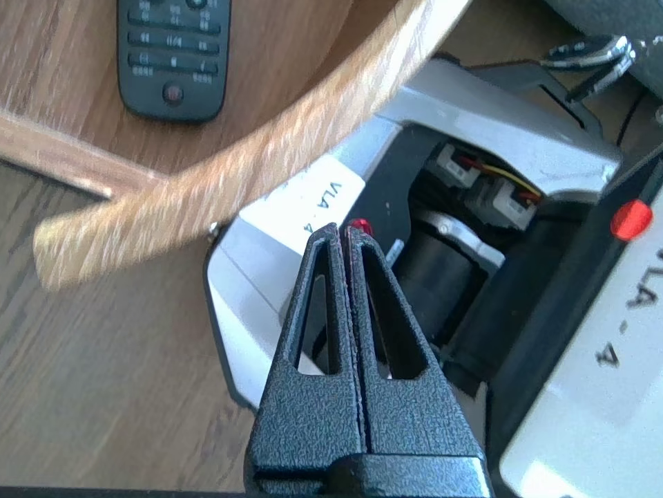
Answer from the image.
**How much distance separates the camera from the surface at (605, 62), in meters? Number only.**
0.312

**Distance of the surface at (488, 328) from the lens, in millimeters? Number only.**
316

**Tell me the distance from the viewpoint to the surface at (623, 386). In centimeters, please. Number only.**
18.6

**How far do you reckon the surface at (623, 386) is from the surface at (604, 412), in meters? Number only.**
0.013

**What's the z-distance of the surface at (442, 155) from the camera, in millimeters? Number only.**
589

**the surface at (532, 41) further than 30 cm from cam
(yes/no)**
yes

